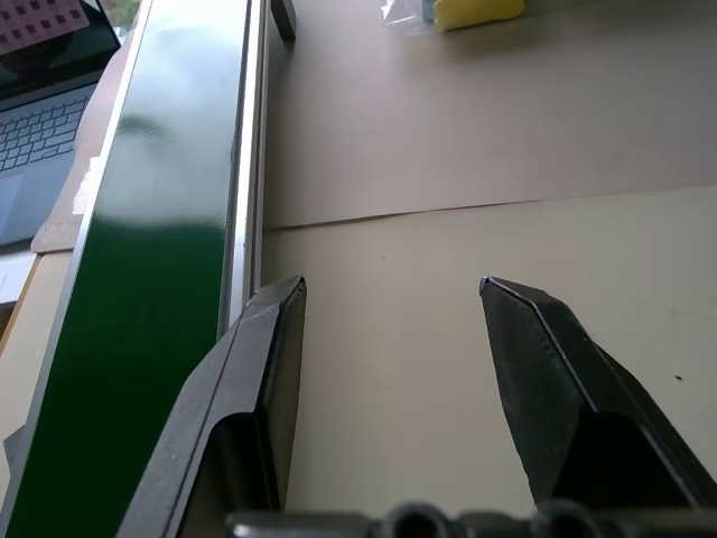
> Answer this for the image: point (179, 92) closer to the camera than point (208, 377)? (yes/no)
no
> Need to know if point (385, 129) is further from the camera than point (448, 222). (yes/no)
yes
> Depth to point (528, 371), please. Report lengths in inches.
That's 3.0in.
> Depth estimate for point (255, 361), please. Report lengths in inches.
It's about 2.6in away.
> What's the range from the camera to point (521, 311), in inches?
Roughly 3.2in.
